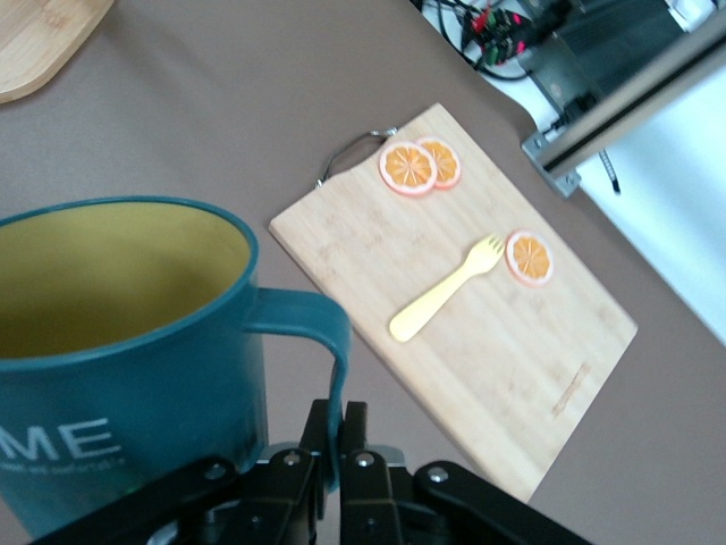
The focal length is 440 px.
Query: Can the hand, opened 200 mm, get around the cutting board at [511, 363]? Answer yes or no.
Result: no
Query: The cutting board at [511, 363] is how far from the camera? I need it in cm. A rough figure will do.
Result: approximately 41 cm
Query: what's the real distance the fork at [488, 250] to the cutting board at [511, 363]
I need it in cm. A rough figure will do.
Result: approximately 11 cm
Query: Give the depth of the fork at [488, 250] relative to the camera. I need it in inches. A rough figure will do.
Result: approximately 17 in
